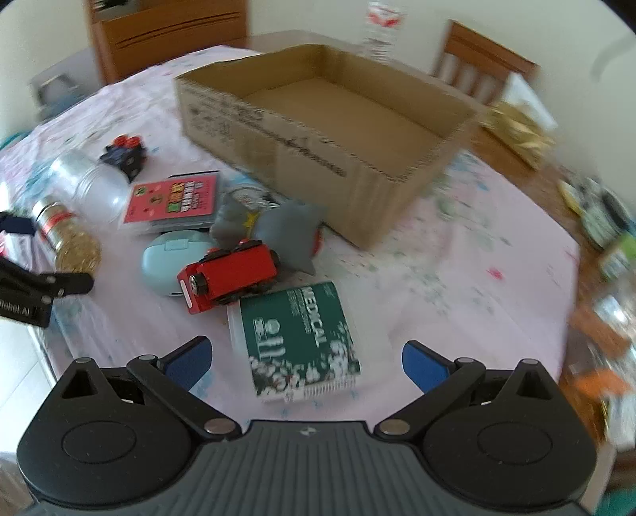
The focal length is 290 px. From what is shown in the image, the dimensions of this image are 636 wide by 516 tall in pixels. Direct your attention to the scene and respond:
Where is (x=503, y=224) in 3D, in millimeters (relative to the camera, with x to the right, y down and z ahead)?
(222, -54, 281)

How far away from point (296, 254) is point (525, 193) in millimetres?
365

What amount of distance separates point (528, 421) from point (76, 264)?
259 millimetres

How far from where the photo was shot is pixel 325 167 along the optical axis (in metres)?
0.194

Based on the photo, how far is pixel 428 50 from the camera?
920 mm

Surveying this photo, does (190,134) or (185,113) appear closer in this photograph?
(185,113)

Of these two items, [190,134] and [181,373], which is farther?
[190,134]

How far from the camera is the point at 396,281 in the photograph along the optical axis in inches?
8.82

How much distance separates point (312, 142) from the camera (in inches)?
7.33

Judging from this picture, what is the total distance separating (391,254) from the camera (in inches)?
9.33

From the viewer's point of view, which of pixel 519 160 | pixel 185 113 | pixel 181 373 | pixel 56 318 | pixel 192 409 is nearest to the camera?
pixel 192 409

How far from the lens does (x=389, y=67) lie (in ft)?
1.042

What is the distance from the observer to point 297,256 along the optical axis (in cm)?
18.9

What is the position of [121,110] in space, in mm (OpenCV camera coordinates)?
(-270, -236, 320)

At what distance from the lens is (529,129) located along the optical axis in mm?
350

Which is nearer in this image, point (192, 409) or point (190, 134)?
point (192, 409)

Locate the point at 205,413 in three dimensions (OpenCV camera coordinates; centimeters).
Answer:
(-2.4, 3.3, 6.0)

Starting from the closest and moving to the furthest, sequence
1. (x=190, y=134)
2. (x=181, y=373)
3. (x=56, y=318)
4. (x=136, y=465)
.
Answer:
1. (x=136, y=465)
2. (x=181, y=373)
3. (x=56, y=318)
4. (x=190, y=134)

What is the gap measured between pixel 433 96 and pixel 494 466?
1.307 feet

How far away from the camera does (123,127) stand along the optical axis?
0.299 m

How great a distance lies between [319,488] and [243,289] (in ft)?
0.413

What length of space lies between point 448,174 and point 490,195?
0.062 m

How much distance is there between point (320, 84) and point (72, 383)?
0.447 metres
